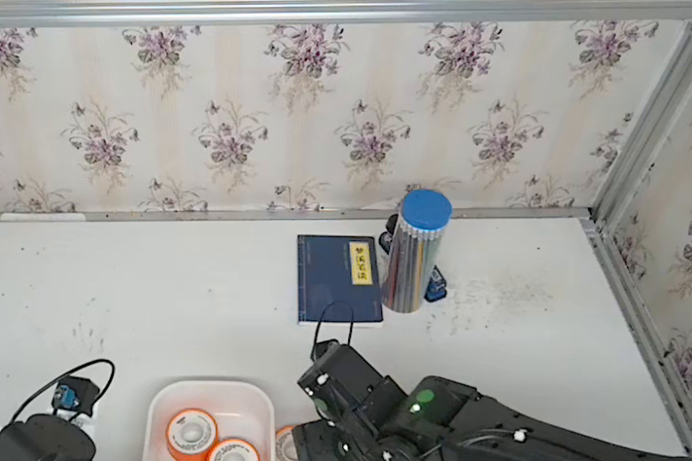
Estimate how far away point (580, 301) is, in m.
1.13
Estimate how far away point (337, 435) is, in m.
0.75
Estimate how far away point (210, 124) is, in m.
1.15
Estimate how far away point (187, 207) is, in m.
1.27
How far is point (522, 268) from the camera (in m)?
1.16
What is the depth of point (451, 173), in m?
1.23
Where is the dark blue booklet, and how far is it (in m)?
(337, 275), 1.140 m
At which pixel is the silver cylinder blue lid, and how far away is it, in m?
(410, 244), 0.987 m
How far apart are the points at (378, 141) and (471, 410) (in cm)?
68.1
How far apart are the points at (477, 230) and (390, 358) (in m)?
0.32
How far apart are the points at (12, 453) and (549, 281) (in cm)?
93.6
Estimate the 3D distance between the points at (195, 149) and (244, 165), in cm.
8.9
